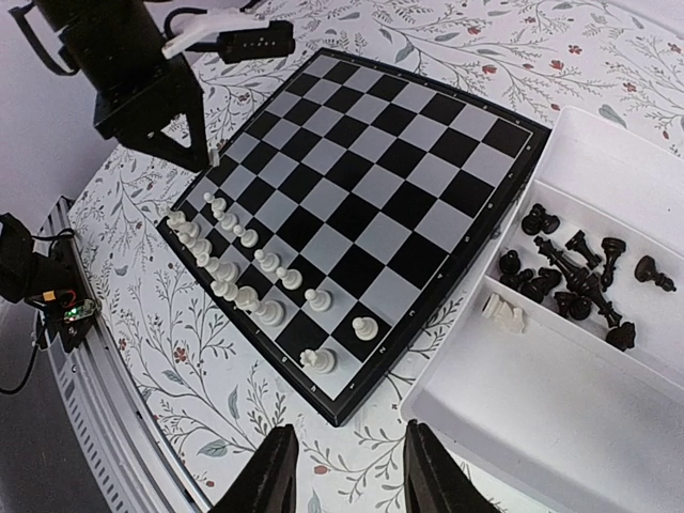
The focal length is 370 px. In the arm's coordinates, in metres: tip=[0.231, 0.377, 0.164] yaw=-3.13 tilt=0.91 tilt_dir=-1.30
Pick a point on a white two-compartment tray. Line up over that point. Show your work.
White two-compartment tray: at (573, 419)
Spot straight below the gripper: (420, 420)
Offset right in the picture ~ 0.104 m
Offset up in the picture ~ -0.013 m
Picture right, in the arm's axes = (cos(yaw), sin(yaw)) = (cos(-3.13), sin(-3.13)) = (-1.000, -0.012)
Picture up, in the arm's axes = (-sin(yaw), cos(yaw)) = (0.012, -1.000)
Move = offset right * picture right + offset up * picture up = 0.104 * (-1.000, -0.012) + (-0.013) * (0.012, -1.000) = (-0.104, 0.012) m
Goal = tip + move = (0.231, 0.377) + (-0.104, 0.012) = (0.127, 0.389) m
Length of the move = sqrt((-0.104)**2 + 0.012**2) = 0.105 m
Lined up already (within 0.02 m)? 0.105 >= 0.02, so no
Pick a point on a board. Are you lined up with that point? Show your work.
Board: at (374, 175)
Spot straight below the gripper: (420, 420)
Offset right in the picture ~ -0.017 m
Offset up in the picture ~ 0.186 m
Picture right, in the arm's axes = (cos(yaw), sin(yaw)) = (cos(-3.13), sin(-3.13)) = (-1.000, -0.012)
Picture up, in the arm's axes = (-sin(yaw), cos(yaw)) = (0.012, -1.000)
Move = offset right * picture right + offset up * picture up = -0.017 * (-1.000, -0.012) + 0.186 * (0.012, -1.000) = (0.019, -0.186) m
Goal = tip + move = (0.231, 0.377) + (0.019, -0.186) = (0.250, 0.191) m
Length of the move = sqrt(0.019**2 + (-0.186)**2) = 0.187 m
Lined up (within 0.02 m)? 0.187 >= 0.02, so no
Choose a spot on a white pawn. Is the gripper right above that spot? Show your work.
White pawn: at (319, 299)
Spot straight below the gripper: (420, 420)
Offset right in the picture ~ -0.060 m
Offset up in the picture ~ 0.085 m
Picture right, in the arm's axes = (cos(yaw), sin(yaw)) = (cos(-3.13), sin(-3.13)) = (-1.000, -0.012)
Picture up, in the arm's axes = (-sin(yaw), cos(yaw)) = (0.012, -1.000)
Move = offset right * picture right + offset up * picture up = -0.060 * (-1.000, -0.012) + 0.085 * (0.012, -1.000) = (0.061, -0.084) m
Goal = tip + move = (0.231, 0.377) + (0.061, -0.084) = (0.292, 0.293) m
Length of the move = sqrt(0.061**2 + (-0.084)**2) = 0.104 m
Lined up (within 0.02 m)? 0.104 >= 0.02, so no
